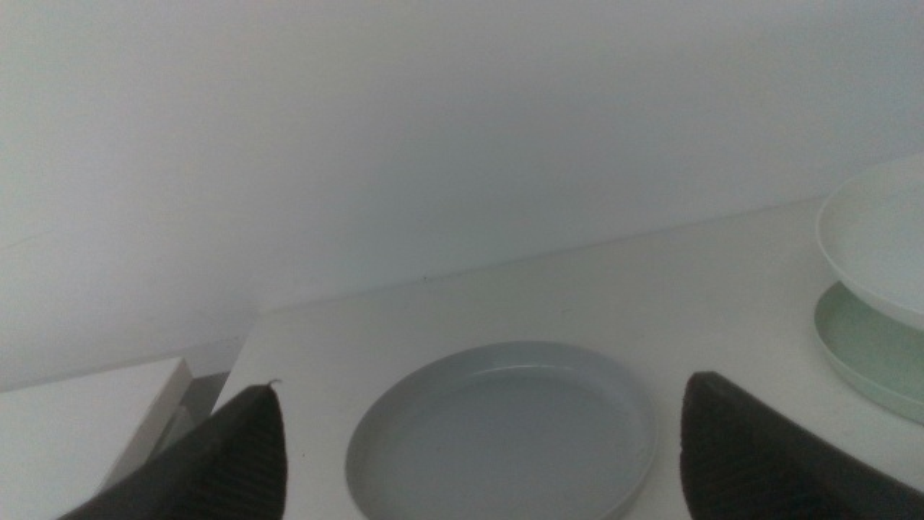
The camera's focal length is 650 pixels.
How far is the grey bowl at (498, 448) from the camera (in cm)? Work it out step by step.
Actual size ≈ 18.9 cm
Edges: (355, 430), (656, 430)
Size in pixels = 656 - 355 = 301 px
Distance = focal length × actual size / size in pixels = 650 × 18.9 / 301 = 40.8 cm
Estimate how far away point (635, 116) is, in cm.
60.7
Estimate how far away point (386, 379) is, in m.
0.506
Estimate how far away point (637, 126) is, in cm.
61.1
